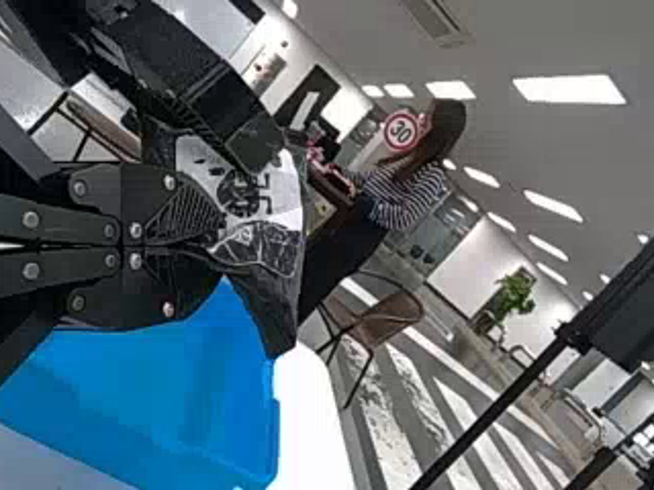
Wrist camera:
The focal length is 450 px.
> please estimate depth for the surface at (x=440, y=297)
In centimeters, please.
~581 centimeters.
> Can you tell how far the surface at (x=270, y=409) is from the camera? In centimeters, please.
~42 centimeters.
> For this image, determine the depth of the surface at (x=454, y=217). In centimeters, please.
~572 centimeters.
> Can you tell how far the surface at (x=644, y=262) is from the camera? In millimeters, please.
~1599 millimeters.
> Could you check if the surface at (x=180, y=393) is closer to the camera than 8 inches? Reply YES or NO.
NO.
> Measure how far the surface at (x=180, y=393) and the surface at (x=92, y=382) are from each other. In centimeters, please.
~8 centimeters.
